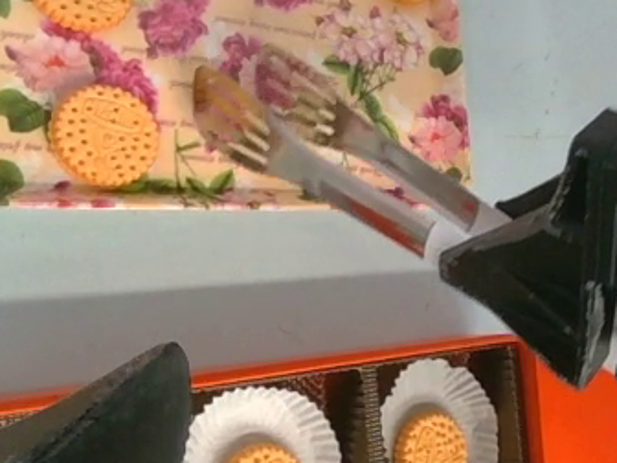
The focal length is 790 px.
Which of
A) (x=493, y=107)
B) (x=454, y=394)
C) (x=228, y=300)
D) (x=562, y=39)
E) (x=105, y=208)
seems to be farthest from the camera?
(x=562, y=39)

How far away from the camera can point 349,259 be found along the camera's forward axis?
18.05 inches

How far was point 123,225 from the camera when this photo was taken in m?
0.400

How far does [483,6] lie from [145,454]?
1.540 feet

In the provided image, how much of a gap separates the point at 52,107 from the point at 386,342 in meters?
0.218

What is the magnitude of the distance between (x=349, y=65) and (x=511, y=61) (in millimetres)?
137

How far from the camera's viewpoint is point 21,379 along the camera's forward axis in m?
0.370

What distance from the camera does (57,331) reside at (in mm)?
380

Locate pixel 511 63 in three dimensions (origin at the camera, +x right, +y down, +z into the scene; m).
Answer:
(0.141, -0.116, 0.539)

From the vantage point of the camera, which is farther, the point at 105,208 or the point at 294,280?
the point at 294,280

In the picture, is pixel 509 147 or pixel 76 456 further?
pixel 509 147

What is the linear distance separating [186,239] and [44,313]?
0.076 m

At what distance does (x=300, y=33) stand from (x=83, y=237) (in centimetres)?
16.6

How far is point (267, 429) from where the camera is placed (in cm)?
41.0

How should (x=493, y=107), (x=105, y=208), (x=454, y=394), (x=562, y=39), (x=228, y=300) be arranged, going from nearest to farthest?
(x=105, y=208) → (x=228, y=300) → (x=454, y=394) → (x=493, y=107) → (x=562, y=39)

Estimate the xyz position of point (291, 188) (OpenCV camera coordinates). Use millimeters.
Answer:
(-8, -24, 445)

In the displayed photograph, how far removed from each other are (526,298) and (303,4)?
247 millimetres

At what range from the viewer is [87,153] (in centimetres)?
38.4

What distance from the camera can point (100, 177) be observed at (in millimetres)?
385

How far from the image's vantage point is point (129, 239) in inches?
15.75

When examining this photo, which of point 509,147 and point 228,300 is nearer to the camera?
point 228,300

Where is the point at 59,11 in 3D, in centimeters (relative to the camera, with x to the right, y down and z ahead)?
(-11.2, -10.0, 38.3)

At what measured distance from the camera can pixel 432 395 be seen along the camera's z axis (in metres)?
0.460
